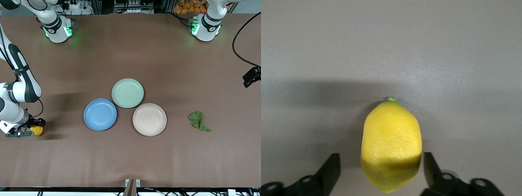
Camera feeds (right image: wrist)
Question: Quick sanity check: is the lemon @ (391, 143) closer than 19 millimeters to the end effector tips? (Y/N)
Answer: N.

